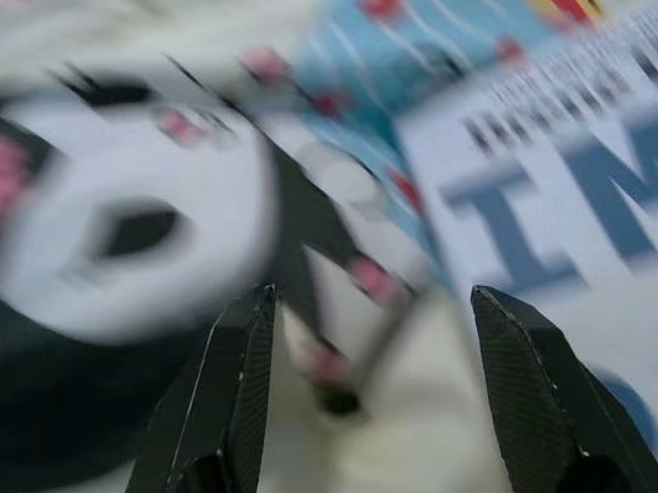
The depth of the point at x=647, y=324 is 0.115 m.
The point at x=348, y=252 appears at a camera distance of 0.134 m.
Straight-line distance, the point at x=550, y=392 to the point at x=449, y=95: 0.105 m.
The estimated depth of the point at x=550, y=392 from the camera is 0.076 m.
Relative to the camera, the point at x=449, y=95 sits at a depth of 0.155 m.
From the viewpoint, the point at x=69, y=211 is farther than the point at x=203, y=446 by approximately 0.062 m.
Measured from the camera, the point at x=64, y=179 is 0.133 m away.
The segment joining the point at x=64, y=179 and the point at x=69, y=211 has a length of 0.011 m.
